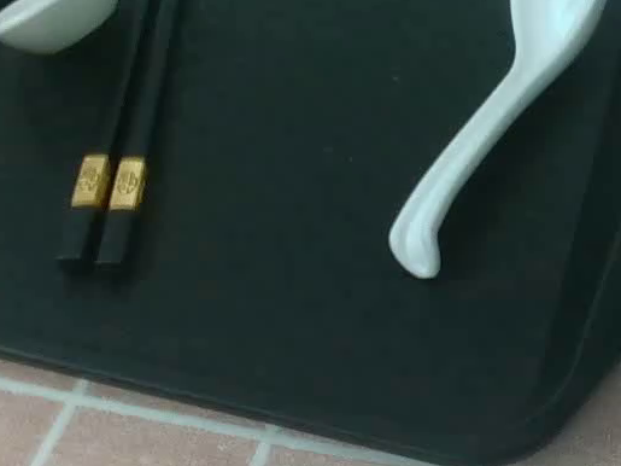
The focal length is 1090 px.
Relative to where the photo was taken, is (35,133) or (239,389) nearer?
(239,389)

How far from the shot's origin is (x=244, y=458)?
27.2 cm

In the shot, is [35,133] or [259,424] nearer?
[259,424]

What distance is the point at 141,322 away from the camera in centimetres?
30.0

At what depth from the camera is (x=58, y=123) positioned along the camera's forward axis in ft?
1.149

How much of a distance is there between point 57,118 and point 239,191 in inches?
2.58

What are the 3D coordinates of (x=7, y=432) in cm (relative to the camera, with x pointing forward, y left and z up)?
(28.2, 7.2, -4.8)

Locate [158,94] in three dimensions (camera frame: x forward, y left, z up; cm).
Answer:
(35.6, 4.8, 4.4)

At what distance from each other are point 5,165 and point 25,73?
0.136ft

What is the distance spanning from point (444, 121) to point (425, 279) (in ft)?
0.209

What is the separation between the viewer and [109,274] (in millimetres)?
312

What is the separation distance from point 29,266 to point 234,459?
8.5cm

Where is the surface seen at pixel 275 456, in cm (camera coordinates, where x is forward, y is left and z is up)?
(27.2, 0.8, -5.4)

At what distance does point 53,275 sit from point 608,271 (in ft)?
0.491

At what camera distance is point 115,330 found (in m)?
0.299

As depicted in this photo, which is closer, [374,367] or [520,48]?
[374,367]

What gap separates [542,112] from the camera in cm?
34.4

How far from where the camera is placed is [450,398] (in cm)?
27.8

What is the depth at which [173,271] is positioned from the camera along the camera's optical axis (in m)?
0.311

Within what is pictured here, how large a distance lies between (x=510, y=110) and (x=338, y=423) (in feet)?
0.376

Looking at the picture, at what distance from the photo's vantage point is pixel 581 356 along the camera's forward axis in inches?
10.24
